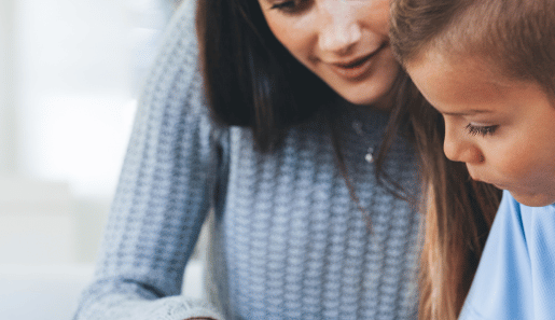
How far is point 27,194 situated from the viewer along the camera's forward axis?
2.74 m

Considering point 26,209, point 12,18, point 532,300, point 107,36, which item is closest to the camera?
point 532,300

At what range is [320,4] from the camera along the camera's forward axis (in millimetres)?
678

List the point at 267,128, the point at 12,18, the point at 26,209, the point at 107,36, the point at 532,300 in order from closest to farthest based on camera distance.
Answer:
the point at 532,300 → the point at 267,128 → the point at 26,209 → the point at 107,36 → the point at 12,18

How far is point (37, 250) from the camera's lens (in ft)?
8.91

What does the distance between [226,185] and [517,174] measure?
47 centimetres

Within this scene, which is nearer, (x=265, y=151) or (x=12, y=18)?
(x=265, y=151)

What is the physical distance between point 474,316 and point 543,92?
263 millimetres

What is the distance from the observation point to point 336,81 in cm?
73

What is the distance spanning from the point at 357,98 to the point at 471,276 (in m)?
0.20

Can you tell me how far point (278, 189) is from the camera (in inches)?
33.6

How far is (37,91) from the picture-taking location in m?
5.23

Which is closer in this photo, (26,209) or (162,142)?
(162,142)

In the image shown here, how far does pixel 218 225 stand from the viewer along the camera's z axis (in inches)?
36.4

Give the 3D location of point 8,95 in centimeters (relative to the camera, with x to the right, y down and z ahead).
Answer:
(-209, -50, 597)

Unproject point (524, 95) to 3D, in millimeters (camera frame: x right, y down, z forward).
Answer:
(149, -39, 460)

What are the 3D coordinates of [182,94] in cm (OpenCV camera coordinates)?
(-11, -7, 87)

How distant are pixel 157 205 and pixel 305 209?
16 cm

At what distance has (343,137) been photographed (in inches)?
33.0

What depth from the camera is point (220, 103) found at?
2.65 ft

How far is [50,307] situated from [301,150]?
1.51 ft

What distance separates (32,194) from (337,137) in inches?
84.4

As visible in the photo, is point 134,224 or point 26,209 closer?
point 134,224
